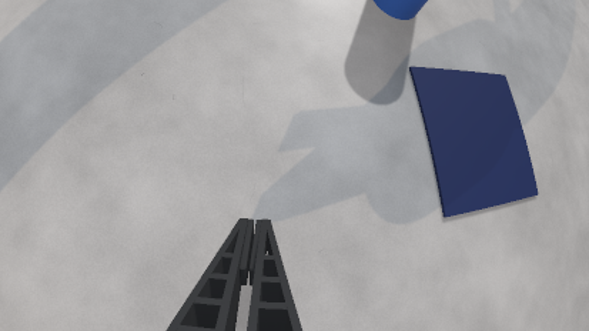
The approach depth from the fingertips to the tile @ column 474, row 139 is about 5 centimetres.
The in-plane displacement between the gripper axis and the tile @ column 474, row 139 amounts to 12 centimetres right and 2 centimetres up.
With respect to the fingers, point column 314, row 156 is located on the right.
The up/down offset of point column 314, row 156 from the tool axis, in the tool frame, is 2 centimetres up.
To be in line with point column 492, row 187, the fingertips should slide 13 centimetres right.
Depth-wise, along the approach, point column 314, row 156 lies in front of the fingers by 3 centimetres.
The remaining forward travel before the fingers are even with point column 492, row 187 is 4 centimetres.
